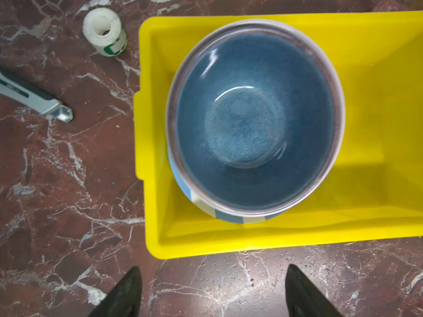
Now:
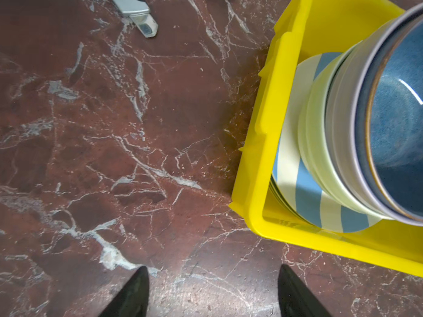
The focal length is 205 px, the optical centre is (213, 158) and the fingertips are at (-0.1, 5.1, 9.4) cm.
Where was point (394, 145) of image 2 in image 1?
[267, 138]
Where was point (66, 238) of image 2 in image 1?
[60, 292]
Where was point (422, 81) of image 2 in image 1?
[263, 78]
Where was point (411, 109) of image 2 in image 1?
[270, 101]
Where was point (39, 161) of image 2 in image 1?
[25, 245]
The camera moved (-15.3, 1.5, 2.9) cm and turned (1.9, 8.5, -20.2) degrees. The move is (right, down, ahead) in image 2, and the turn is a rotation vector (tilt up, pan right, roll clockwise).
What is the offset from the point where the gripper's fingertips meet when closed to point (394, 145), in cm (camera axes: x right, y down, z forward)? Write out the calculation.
Same point in image 1: (267, 138)
Lens distortion: small
Without the rotation = (267, 138) rotated by (-1.9, -8.5, 20.2) degrees = (238, 159)
Parallax in x = 238 − 394 = -156 px
Pixels from centre = 238 − 213 = 25 px
Depth = (focal length × move right − pixels from centre × move ahead) ÷ parallax = (205 × (-15.3) − 25 × 2.9) ÷ (-156) = (-3136.5 − 72.5) ÷ (-156) = -3209 ÷ (-156) = 20.6 cm
Right of the camera ≈ 18.3 cm
Down from the camera ≈ -1.2 cm
Offset = (right, down, depth) − fingertips = (18.3, -1.2, 20.6) − (-0.1, 5.1, 9.4) = (18.4, -6.3, 11.2) cm
Between the fingers? no
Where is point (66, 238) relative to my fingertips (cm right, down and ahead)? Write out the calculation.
Same point in image 1: (60, 292)
Lens distortion: small
Without the rotation = (60, 292) rotated by (-1.9, -8.5, 20.2) degrees = (-45, 245)
Parallax in x = -45 − 66 = -111 px
Pixels from centre = -45 − 213 = -258 px
Depth = (focal length × move right − pixels from centre × move ahead) ÷ parallax = (205 × (-15.3) − (-258) × 2.9) ÷ (-111) = (-3136.5 − (-748.2)) ÷ (-111) = -2388.3 ÷ (-111) = 21.5 cm
Right of the camera ≈ -15.4 cm
Down from the camera ≈ 7.9 cm
Offset = (right, down, depth) − fingertips = (-15.4, 7.9, 21.5) − (-0.1, 5.1, 9.4) = (-15.3, 2.8, 12.1) cm
Between the fingers? no
